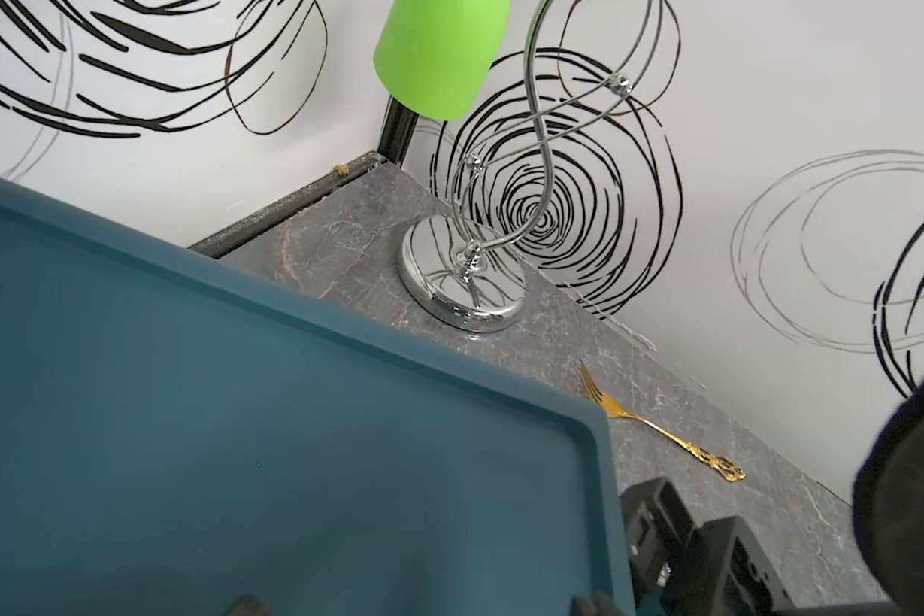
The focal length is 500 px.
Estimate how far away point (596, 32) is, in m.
0.515
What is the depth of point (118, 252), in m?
0.140
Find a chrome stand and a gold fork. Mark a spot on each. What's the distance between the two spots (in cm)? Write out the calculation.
Chrome stand: at (461, 270), depth ≈ 52.6 cm
Gold fork: at (722, 464), depth ≈ 50.8 cm
Gap across the image ≈ 32.0 cm
Depth gap = 52.6 − 50.8 = 1.8 cm
Total distance = √(gap across the image² + depth gap²) = √(32.0² + 1.8²) = 32.1 cm
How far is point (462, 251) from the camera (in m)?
0.543
